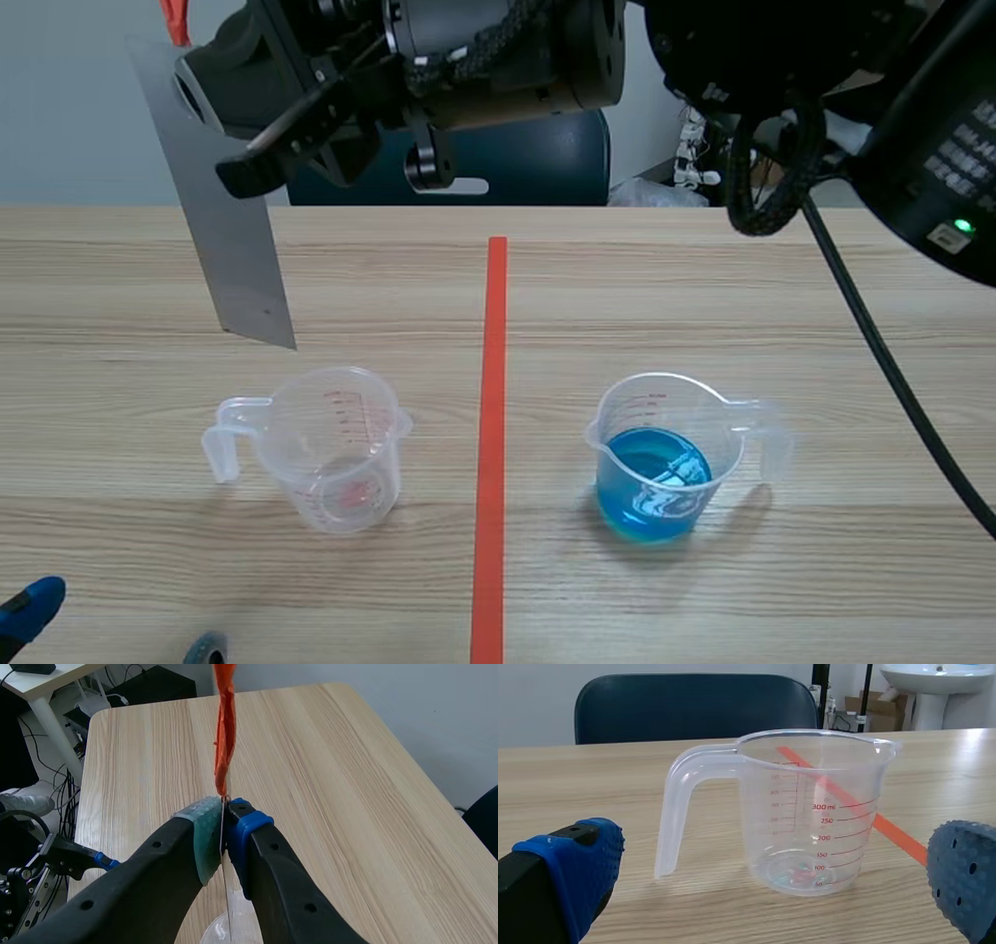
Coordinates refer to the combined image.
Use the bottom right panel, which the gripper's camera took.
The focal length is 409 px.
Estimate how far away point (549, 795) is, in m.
0.405
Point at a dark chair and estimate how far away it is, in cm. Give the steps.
Pixel: (692, 706)
Edge pixels: (575, 710), (814, 700)
Size in pixels = sqrt((814 - 575)^2 + (710 - 700)^2) = 239 px
Actual size ≈ 43.3 cm
Distance from the camera = focal length * actual size / size in pixels = 409 * 43.3 / 239 = 74.1 cm
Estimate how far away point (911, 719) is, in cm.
231.8
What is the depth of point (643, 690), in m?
0.715
